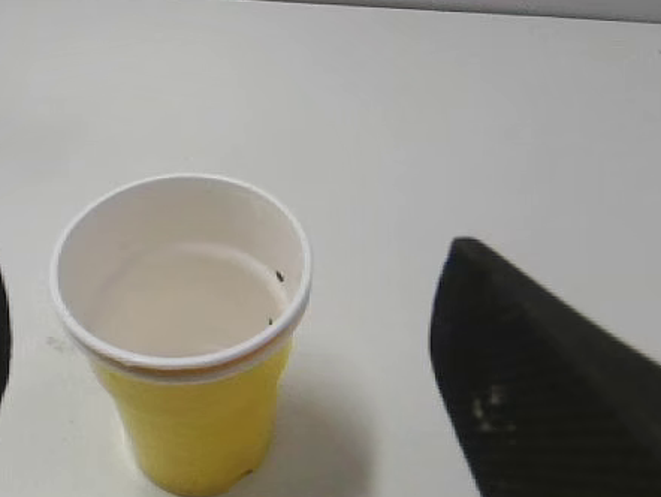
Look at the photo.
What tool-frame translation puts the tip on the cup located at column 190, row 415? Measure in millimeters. left: 8 mm, down: 68 mm, forward: 46 mm
